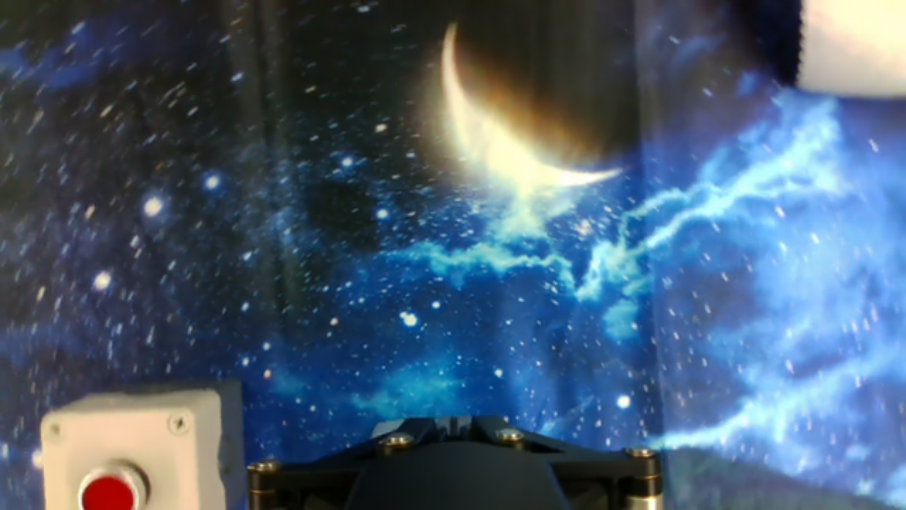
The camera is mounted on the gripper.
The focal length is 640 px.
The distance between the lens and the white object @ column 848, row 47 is 37.2 cm.
